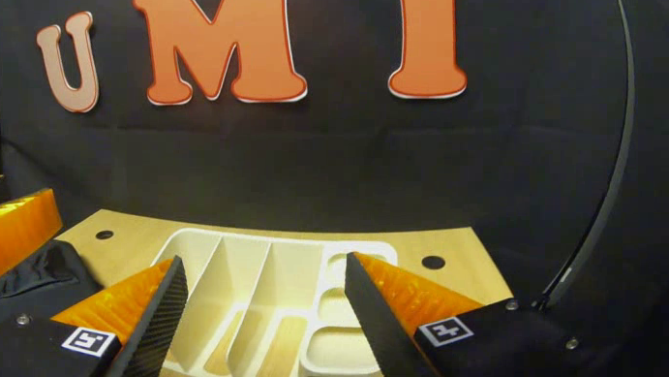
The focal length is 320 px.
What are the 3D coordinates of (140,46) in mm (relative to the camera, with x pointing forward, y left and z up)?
(503, 406, 342)

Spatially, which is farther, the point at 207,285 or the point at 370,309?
the point at 207,285

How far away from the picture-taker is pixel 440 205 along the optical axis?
2.253 feet

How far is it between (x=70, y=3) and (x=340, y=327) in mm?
973

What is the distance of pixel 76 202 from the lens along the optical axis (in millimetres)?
785

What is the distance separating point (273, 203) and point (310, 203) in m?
0.086

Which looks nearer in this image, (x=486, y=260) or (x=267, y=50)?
(x=267, y=50)

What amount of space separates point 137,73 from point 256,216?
0.480 metres

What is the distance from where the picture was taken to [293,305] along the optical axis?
51.4 centimetres

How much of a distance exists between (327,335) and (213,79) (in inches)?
21.14

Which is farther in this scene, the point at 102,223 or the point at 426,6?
the point at 102,223

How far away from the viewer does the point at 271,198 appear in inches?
27.54

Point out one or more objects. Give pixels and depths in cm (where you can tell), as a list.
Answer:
- cutlery tray (260, 293)
- schoolbag (37, 282): 33.8 cm

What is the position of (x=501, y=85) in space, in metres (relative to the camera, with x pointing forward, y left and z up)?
(0.519, -0.344, 0.200)

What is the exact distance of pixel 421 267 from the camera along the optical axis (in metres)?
0.627

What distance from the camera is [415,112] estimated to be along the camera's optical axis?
56.0 centimetres

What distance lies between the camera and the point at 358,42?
1.597 ft

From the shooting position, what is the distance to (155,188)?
28.14 inches
